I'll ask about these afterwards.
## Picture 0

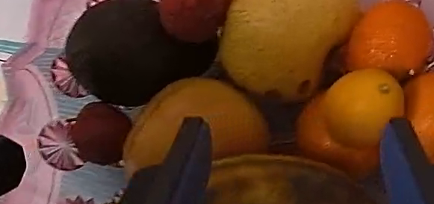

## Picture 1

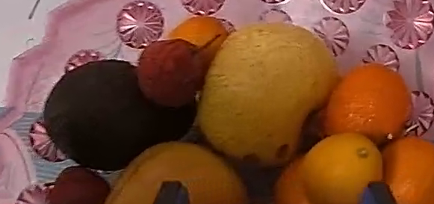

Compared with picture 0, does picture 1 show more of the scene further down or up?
up
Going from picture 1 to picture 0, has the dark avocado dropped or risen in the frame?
risen
